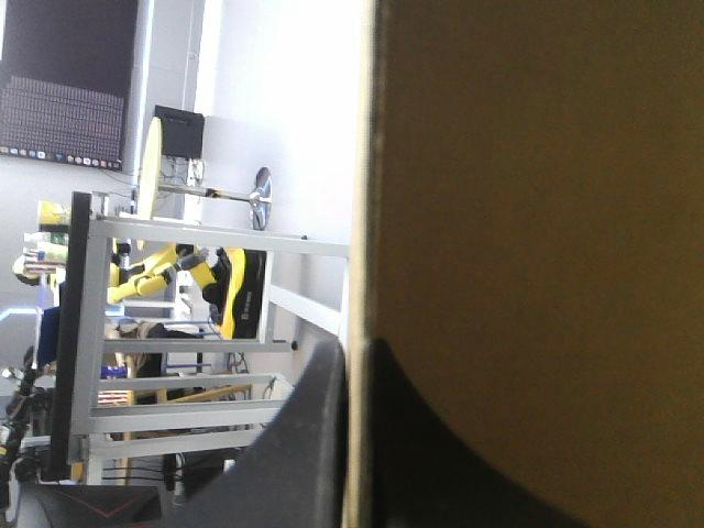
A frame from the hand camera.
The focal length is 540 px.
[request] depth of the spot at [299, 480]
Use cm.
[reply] Approx. 6.8cm
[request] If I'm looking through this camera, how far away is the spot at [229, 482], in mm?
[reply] Approx. 68mm
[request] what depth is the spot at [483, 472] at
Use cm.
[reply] Approx. 6.9cm
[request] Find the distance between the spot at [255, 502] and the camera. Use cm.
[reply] Approx. 6.3cm
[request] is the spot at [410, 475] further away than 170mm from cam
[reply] No
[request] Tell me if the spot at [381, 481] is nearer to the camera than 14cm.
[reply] Yes
